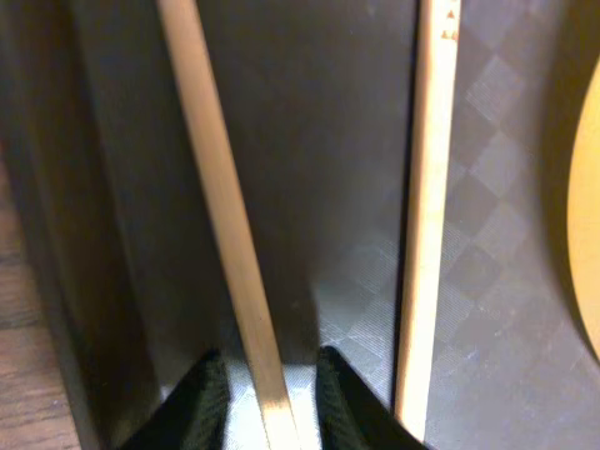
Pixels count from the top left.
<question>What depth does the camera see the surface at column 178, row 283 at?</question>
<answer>9.0 cm</answer>
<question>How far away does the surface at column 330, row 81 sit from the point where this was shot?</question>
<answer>9.1 cm</answer>
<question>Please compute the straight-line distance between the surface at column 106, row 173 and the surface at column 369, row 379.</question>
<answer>8.0 cm</answer>
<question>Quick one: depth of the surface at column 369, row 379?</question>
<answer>10.5 cm</answer>
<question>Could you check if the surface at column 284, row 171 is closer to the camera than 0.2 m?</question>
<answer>yes</answer>
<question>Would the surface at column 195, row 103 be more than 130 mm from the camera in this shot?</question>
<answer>no</answer>
